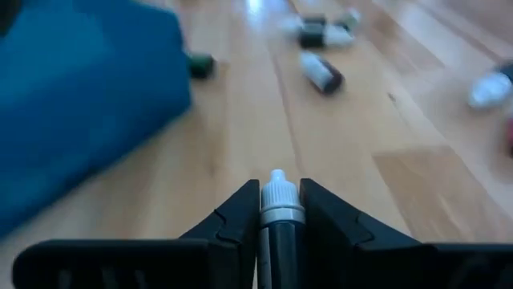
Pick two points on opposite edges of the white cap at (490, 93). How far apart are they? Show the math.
Physical size ≈ 1.9 cm
Edges: (482, 78), (496, 105)
Apparent size = √((496 - 482)² + (105 - 78)²) = 30 px
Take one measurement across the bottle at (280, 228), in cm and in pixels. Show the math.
Physical size ≈ 1.4 cm
Edges: (260, 229), (304, 228)
Apparent size = √((304 - 260)² + (229 - 228)²) = 44 px
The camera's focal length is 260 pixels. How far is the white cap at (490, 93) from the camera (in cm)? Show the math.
Depth = focal length × physical size / apparent size = 260 × 1.9 / 30 = 16.5 cm
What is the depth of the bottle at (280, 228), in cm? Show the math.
Depth = focal length × physical size / apparent size = 260 × 1.4 / 44 = 8.3 cm
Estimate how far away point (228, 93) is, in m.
0.216
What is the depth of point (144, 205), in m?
0.150
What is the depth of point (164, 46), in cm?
16.0
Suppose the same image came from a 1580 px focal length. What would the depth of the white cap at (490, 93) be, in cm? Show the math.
Depth = focal length × physical size / apparent size = 1580 × 1.9 / 30 = 100.1 cm
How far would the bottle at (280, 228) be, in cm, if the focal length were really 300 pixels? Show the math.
Depth = focal length × physical size / apparent size = 300 × 1.4 / 44 = 9.5 cm
